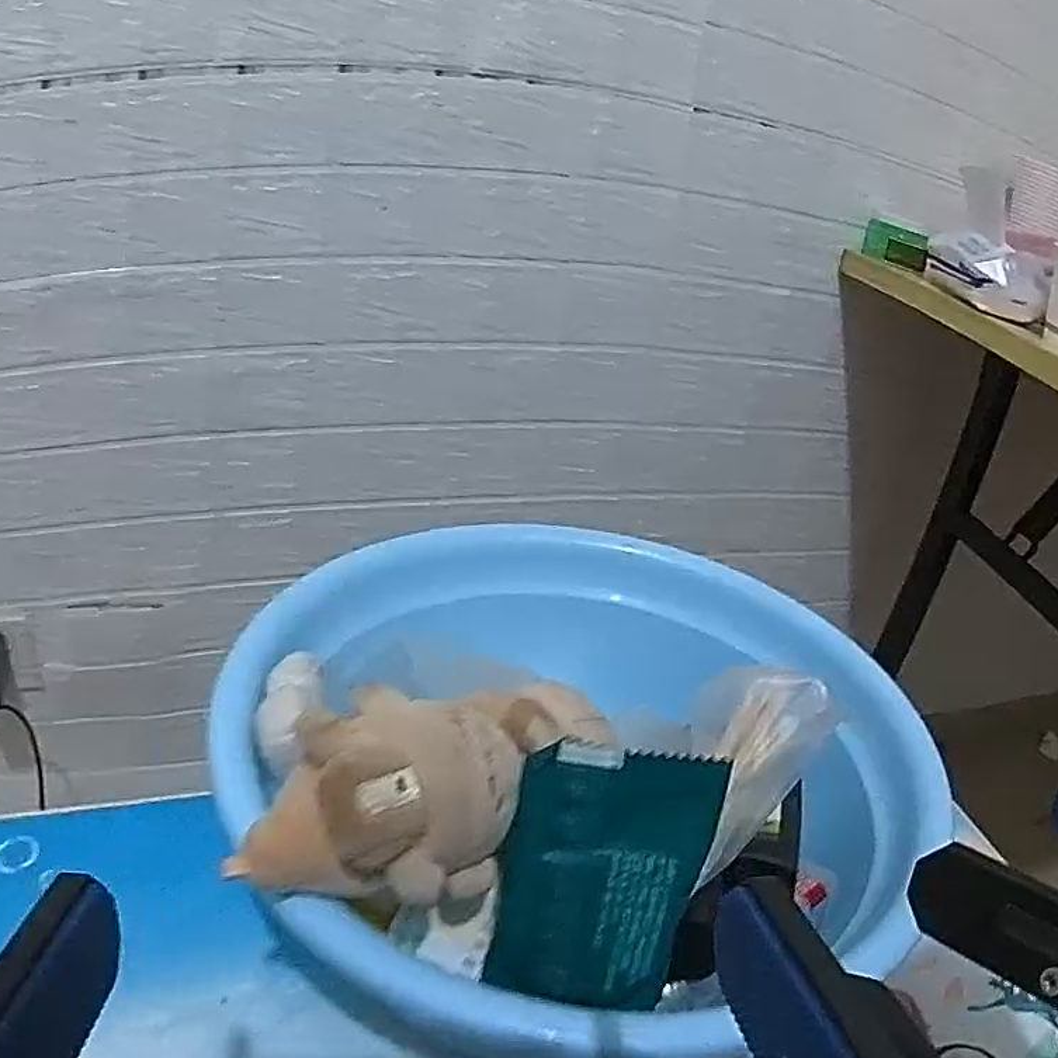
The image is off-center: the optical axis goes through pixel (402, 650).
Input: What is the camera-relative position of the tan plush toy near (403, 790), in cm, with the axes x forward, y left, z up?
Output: [18.6, 0.2, -3.1]
